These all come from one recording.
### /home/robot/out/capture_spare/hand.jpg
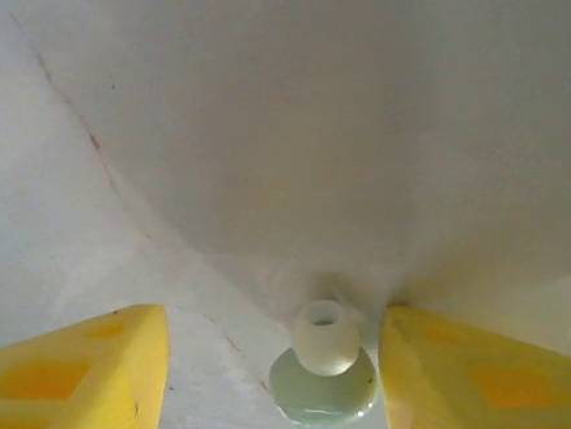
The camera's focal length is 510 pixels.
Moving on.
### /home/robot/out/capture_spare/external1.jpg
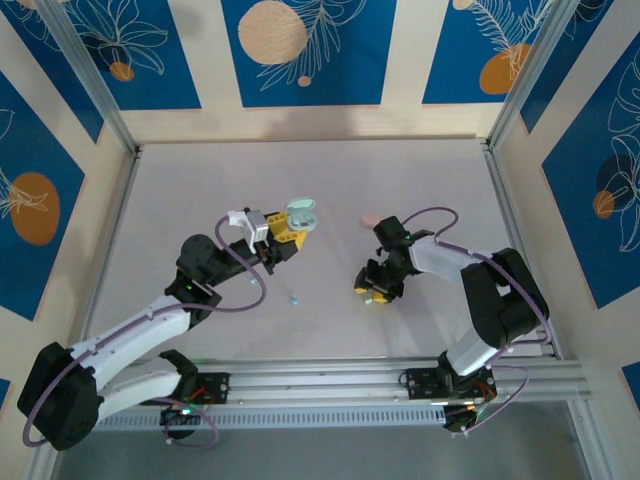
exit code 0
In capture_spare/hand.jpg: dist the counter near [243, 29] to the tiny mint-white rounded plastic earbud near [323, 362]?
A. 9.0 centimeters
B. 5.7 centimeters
B. 5.7 centimeters
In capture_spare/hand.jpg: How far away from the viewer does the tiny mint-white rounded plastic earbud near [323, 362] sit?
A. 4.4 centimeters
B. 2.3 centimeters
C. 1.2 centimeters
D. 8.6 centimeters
D. 8.6 centimeters
